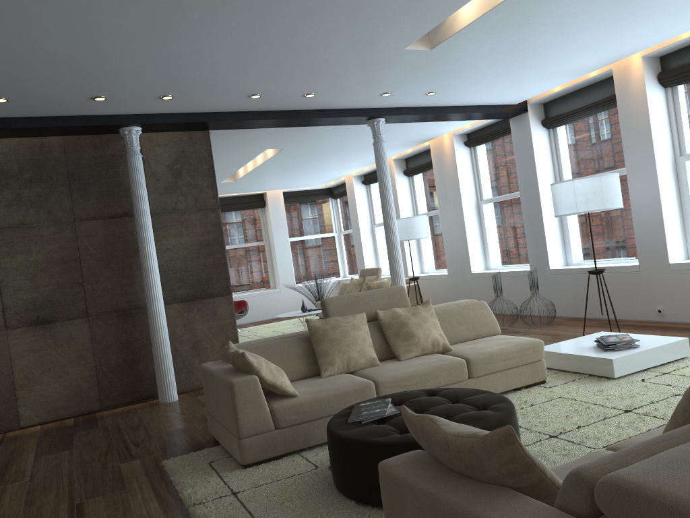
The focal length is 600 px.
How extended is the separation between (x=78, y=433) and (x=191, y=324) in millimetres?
1661

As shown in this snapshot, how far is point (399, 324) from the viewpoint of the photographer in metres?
4.84

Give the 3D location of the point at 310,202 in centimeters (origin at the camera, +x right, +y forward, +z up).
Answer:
(-87, 1505, 143)

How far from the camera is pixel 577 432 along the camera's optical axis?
361cm

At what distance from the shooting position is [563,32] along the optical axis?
5.43 m

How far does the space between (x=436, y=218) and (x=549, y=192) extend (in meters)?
3.08

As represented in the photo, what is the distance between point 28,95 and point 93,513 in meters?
3.54

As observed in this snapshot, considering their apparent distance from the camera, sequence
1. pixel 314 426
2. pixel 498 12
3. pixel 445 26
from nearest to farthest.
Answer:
pixel 314 426, pixel 498 12, pixel 445 26

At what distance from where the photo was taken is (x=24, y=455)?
4.93 meters

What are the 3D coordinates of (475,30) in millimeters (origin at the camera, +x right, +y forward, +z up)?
(1103, 5056, 1930)

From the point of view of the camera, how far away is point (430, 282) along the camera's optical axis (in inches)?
438

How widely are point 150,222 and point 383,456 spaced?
429cm

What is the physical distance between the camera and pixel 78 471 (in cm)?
428

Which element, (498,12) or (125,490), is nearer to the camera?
(125,490)

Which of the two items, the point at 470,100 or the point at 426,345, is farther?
the point at 470,100

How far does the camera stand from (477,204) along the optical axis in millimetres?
10089

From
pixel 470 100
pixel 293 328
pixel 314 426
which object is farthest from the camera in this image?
pixel 293 328

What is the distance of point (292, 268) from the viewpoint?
14380 mm

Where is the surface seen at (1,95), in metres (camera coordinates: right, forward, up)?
(-2.89, 5.02, 1.37)

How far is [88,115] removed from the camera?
594cm

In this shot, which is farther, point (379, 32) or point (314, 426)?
point (379, 32)

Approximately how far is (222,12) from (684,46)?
519 centimetres

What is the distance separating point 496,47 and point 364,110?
2.03 metres
